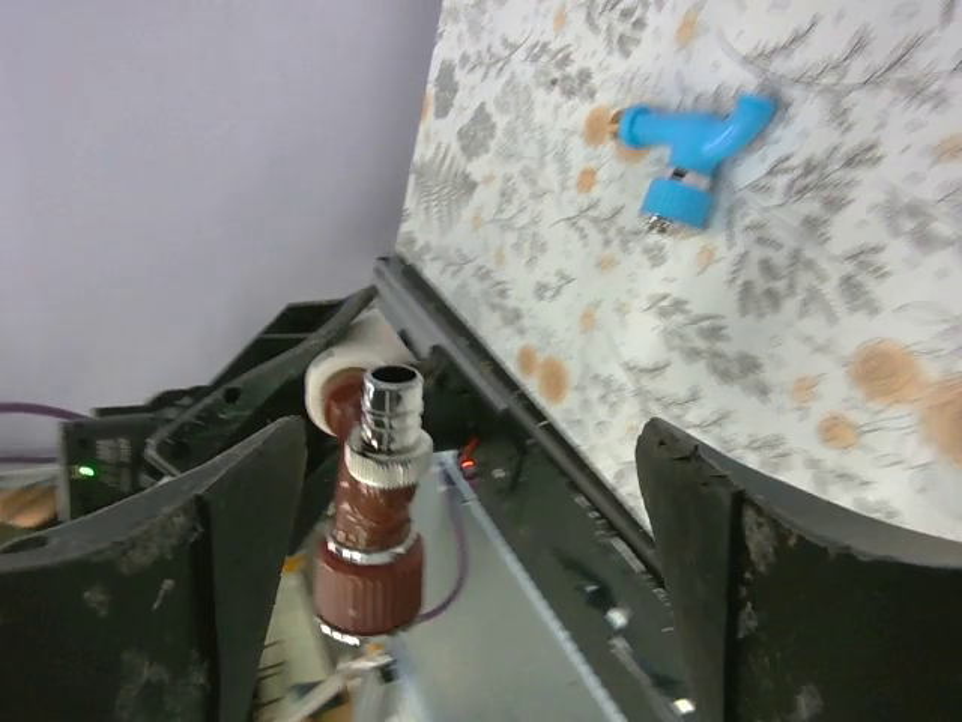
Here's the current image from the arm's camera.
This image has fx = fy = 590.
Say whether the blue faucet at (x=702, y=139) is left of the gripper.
no
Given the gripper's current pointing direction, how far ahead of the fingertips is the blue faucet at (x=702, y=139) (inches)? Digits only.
8.8
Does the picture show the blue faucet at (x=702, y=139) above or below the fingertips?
above
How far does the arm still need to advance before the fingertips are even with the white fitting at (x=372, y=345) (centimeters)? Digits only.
9.4
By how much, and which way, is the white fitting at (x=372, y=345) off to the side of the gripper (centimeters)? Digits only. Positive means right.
-4.5
